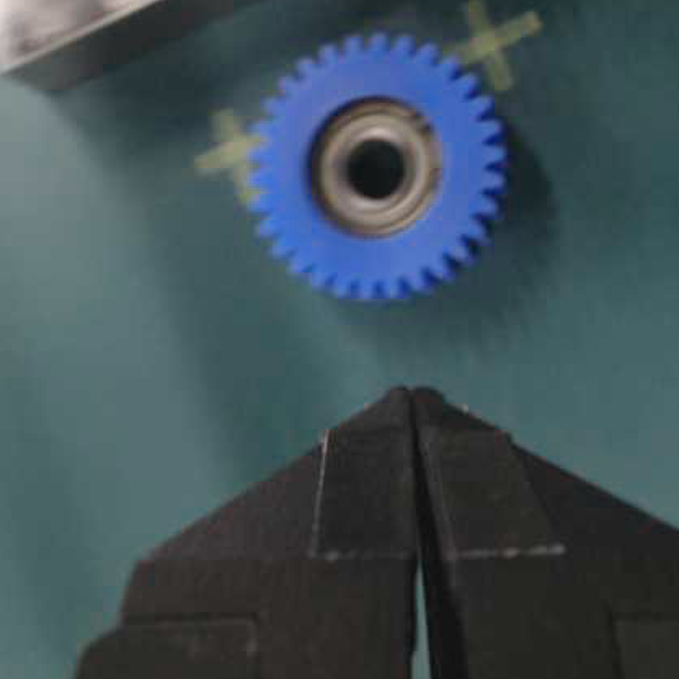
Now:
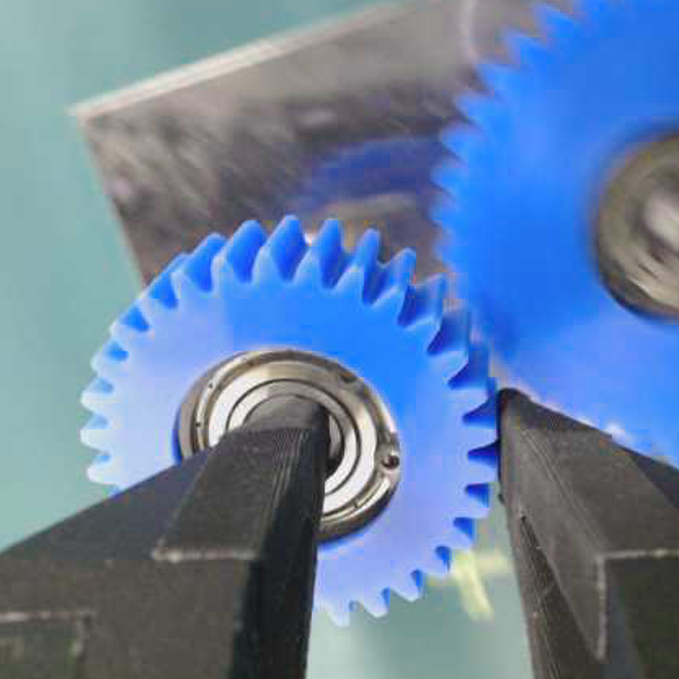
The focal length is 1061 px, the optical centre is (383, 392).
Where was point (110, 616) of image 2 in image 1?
on the gripper
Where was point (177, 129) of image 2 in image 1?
out of view
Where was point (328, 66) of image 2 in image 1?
out of view
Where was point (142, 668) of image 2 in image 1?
on the gripper
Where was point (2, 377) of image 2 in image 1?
out of view
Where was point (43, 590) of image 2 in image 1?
on the gripper
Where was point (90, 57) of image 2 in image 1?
out of view
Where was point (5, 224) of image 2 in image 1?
out of view
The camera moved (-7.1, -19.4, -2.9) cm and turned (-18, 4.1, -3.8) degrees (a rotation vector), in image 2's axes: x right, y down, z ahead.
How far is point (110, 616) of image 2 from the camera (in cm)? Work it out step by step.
Same point in image 1: it moves with the camera, so can't triangulate
Depth by eye ≈ 8.5 cm
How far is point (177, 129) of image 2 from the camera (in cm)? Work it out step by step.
Same point in image 1: out of view, so can't triangulate
Depth by eye ≈ 21.9 cm
